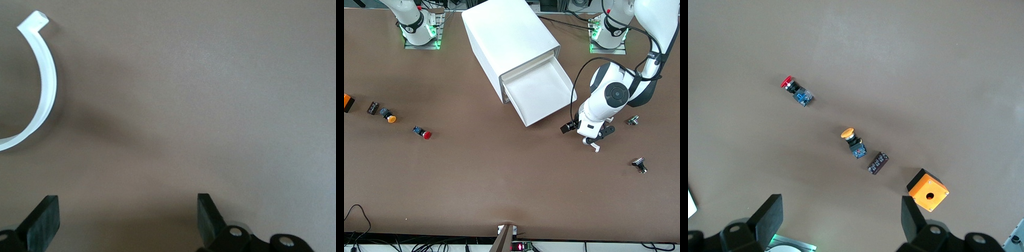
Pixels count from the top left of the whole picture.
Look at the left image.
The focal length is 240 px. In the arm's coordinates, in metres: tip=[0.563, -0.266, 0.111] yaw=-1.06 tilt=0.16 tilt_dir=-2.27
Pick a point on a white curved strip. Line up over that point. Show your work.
White curved strip: at (42, 103)
Where the gripper would land: (129, 139)
Gap right in the picture ≈ -0.091 m
Gap up in the picture ≈ 0.050 m
Picture right, in the arm's axes = (cos(yaw), sin(yaw)) = (cos(-1.06), sin(-1.06)) = (0.489, -0.872)
Picture up, in the arm's axes = (-sin(yaw), cos(yaw)) = (0.872, 0.489)
Move = gap right × picture right + gap up × picture up = -0.091 × (0.489, -0.872) + 0.050 × (0.872, 0.489) = (-0.001, 0.104) m
New position = tip + move = (0.563, -0.266) + (-0.001, 0.104) = (0.562, -0.162) m
Distance to move = √((-0.001)² + 0.104²) = 0.104 m
Lined up already (within 0.02 m)? 0.104 ≥ 0.02, so no
